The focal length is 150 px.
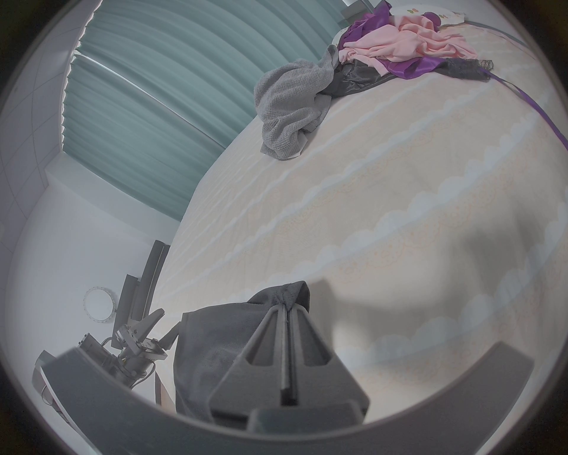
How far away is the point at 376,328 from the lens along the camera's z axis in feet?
0.247

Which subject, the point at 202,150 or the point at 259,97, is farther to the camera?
the point at 202,150

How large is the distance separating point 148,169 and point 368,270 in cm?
236.6

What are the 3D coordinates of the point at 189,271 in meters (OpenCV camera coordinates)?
(-0.248, 0.116, 0.359)

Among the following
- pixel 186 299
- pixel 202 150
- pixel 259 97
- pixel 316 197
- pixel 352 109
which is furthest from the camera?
pixel 202 150

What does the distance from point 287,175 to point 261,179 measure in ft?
0.243

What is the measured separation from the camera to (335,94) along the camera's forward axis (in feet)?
0.776

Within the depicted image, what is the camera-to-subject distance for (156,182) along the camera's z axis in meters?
1.646

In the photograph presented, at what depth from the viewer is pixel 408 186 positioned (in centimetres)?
9.7

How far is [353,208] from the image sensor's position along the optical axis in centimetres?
12.5

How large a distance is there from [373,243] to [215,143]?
5.623ft

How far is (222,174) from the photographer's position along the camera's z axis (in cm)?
63.3

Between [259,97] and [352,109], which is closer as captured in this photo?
[352,109]

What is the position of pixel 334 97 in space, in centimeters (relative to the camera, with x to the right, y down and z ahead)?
(10.2, -26.4, 24.6)

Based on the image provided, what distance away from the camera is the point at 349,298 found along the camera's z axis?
0.096 metres

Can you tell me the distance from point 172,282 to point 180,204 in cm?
202.2

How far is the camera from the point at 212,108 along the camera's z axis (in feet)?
3.587

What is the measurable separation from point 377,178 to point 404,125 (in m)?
0.078

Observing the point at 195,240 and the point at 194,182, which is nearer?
the point at 195,240

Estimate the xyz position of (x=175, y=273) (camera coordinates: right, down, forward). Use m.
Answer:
(-0.393, 0.166, 0.477)

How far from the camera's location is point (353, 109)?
0.618 feet

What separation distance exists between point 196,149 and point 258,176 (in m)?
1.577

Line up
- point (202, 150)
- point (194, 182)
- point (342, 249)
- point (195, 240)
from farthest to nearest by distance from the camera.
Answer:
point (194, 182)
point (202, 150)
point (195, 240)
point (342, 249)
